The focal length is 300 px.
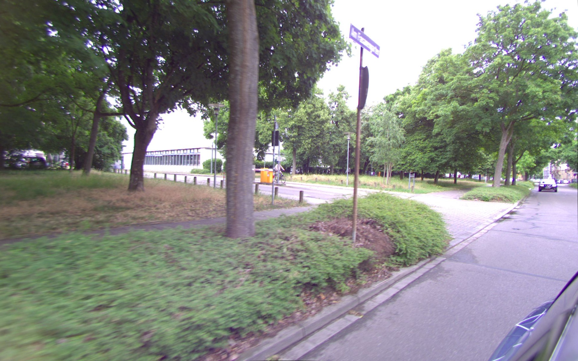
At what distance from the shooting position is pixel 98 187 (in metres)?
11.5

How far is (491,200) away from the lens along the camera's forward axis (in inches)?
704

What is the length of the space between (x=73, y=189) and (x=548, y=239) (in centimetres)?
1415

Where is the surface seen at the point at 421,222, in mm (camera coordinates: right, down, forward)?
(2552, 814, 5600)

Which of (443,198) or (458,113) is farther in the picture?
(458,113)

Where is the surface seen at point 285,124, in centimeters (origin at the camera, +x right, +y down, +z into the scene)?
(8, -514, 3035)

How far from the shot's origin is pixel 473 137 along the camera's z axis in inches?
1163

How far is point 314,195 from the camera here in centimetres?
1551

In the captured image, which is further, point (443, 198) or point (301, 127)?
point (301, 127)

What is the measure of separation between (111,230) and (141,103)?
22.3ft

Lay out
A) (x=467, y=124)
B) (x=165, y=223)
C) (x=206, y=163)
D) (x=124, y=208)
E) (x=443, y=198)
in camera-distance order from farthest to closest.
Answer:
(x=206, y=163) → (x=467, y=124) → (x=443, y=198) → (x=124, y=208) → (x=165, y=223)

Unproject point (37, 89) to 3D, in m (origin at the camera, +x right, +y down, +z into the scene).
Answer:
(-10.24, -3.51, 12.37)

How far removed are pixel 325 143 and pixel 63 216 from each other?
3130 cm

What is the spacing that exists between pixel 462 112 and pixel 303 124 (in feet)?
46.1

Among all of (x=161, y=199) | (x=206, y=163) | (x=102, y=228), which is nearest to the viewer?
(x=102, y=228)

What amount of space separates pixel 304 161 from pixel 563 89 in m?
29.2

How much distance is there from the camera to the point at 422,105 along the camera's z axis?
23.4 metres

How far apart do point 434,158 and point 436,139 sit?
6.57ft

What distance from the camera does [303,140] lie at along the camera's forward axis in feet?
102

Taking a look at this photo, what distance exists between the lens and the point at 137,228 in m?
6.35

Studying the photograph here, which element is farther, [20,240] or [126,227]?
[126,227]

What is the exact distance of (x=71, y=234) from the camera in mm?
5581

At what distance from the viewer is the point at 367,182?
24.8m
